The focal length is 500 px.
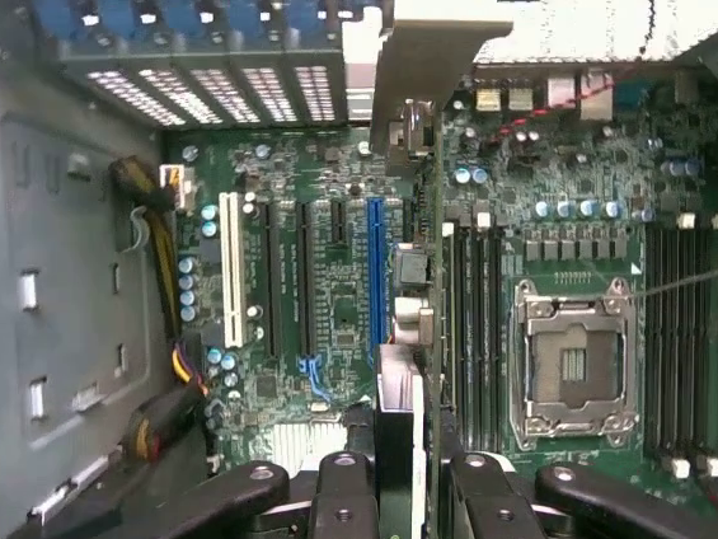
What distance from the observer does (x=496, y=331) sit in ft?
0.950

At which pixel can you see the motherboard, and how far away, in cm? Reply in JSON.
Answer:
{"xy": [322, 285], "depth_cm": 29.1}

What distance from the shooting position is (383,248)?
287 millimetres

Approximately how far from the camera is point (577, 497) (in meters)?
0.093

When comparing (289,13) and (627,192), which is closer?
(289,13)

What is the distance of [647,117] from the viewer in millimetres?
288

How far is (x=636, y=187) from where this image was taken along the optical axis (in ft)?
0.944

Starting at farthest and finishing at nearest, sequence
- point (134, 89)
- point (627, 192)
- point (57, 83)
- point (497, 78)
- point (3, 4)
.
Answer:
point (627, 192) > point (497, 78) > point (134, 89) > point (57, 83) > point (3, 4)

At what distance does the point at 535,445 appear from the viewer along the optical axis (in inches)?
11.57

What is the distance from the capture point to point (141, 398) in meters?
0.255

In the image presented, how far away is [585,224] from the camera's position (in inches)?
11.38

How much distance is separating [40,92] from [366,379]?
207mm

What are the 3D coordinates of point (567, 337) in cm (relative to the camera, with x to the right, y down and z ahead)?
(12.2, 4.0, 28.9)

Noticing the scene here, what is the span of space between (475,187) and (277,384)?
163 mm

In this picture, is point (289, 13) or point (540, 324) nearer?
point (289, 13)

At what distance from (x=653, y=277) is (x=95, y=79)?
11.91 inches

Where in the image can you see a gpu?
(413,221)

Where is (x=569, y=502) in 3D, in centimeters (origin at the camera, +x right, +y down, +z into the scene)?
(4.1, 4.5, 9.4)

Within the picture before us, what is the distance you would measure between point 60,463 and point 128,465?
1.40 inches
